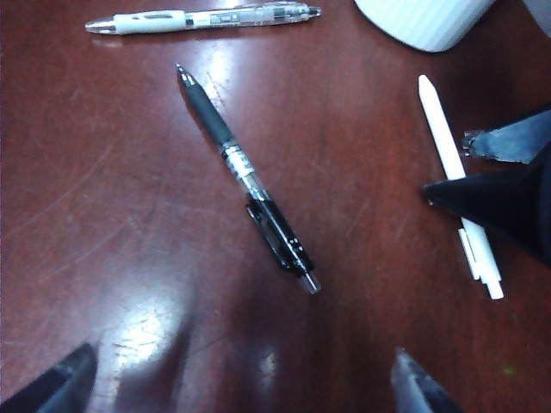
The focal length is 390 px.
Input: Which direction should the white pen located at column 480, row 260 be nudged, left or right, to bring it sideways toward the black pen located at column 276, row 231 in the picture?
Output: Left.
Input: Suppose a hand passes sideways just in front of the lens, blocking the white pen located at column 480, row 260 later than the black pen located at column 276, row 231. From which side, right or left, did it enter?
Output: Left.
